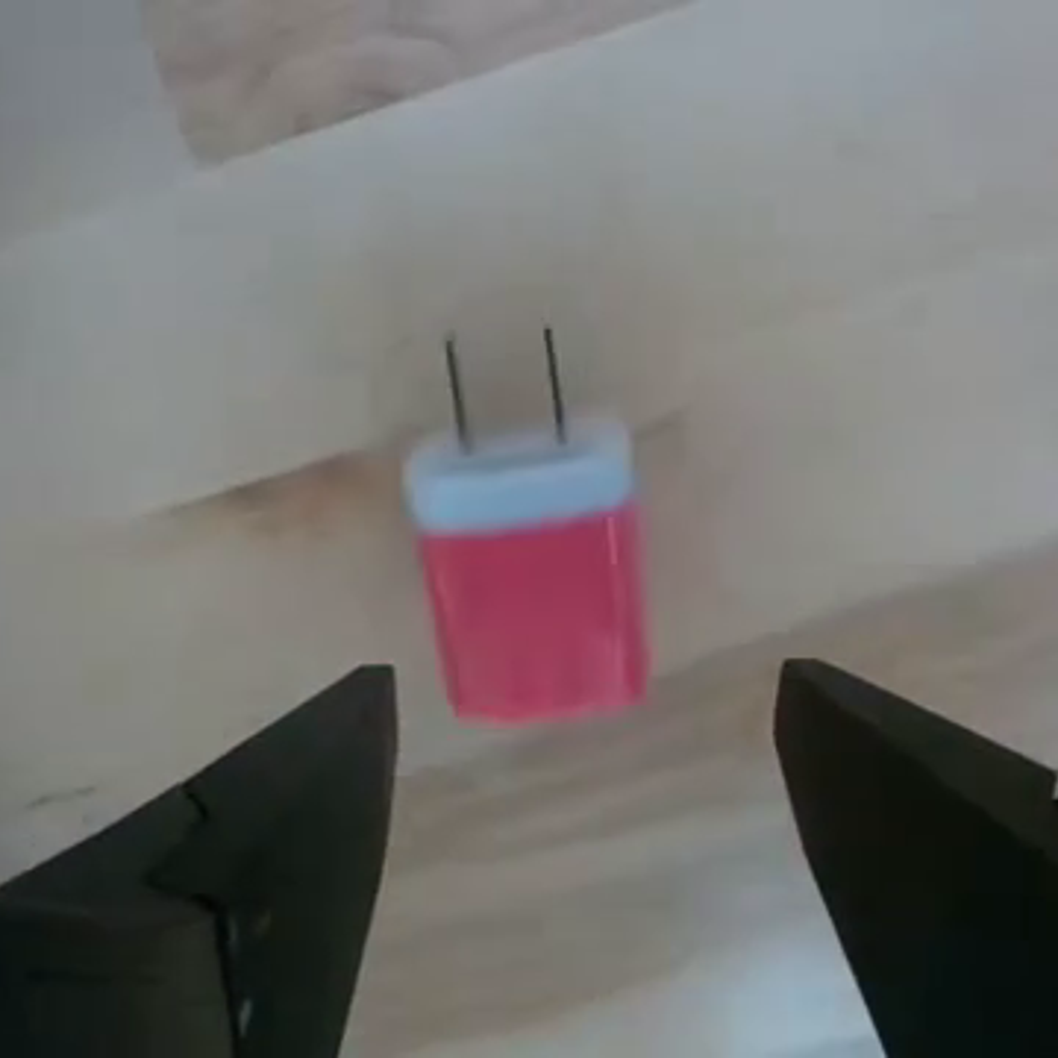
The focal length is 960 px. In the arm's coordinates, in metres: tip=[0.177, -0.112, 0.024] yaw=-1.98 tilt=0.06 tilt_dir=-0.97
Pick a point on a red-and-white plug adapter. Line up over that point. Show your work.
Red-and-white plug adapter: at (530, 565)
Where the gripper would land: (585, 646)
Offset right in the picture: about -0.007 m
Offset up in the picture: about 0.011 m
Picture right, in the arm's axes = (cos(yaw), sin(yaw)) = (cos(-1.98), sin(-1.98)) = (-0.398, -0.917)
Picture up, in the arm's axes = (-sin(yaw), cos(yaw)) = (0.917, -0.398)
Move = offset right * picture right + offset up * picture up = -0.007 * (-0.398, -0.917) + 0.011 * (0.917, -0.398) = (0.013, 0.002) m
Goal = tip + move = (0.177, -0.112) + (0.013, 0.002) = (0.190, -0.110) m
Distance to move = sqrt(0.013^2 + 0.002^2) = 0.013 m
Lined up before the move (within 0.02 m)? 0.013 < 0.02, so yes
